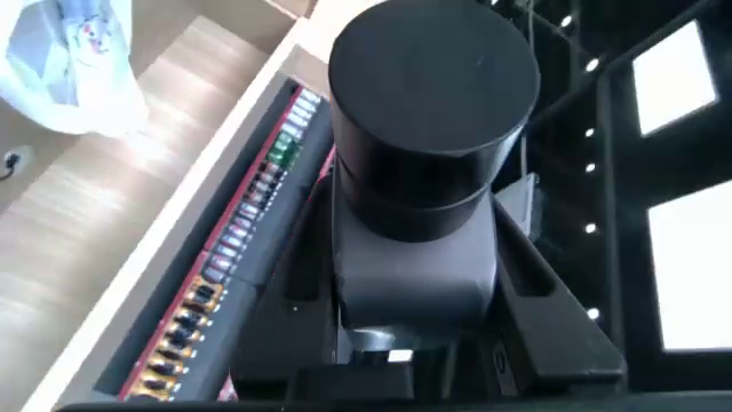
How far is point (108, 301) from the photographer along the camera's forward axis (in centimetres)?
47.0

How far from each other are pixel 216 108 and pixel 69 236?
359 mm

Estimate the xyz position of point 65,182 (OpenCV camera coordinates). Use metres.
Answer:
(-0.488, -0.034, 0.606)

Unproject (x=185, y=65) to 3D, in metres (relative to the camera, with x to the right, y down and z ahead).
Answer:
(-0.376, -0.292, 0.786)

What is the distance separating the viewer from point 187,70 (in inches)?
30.82

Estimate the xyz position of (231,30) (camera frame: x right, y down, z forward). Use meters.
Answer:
(-0.311, -0.410, 0.877)

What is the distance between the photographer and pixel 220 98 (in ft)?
2.602

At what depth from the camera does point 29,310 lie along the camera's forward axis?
1.724 feet

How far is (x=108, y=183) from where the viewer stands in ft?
2.075

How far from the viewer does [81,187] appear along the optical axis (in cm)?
61.3

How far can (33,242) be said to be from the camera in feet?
1.826

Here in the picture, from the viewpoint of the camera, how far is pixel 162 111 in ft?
2.379

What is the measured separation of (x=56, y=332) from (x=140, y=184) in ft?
0.842

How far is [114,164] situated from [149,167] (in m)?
0.053

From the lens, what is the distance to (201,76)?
794mm

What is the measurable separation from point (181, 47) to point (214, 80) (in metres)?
0.097
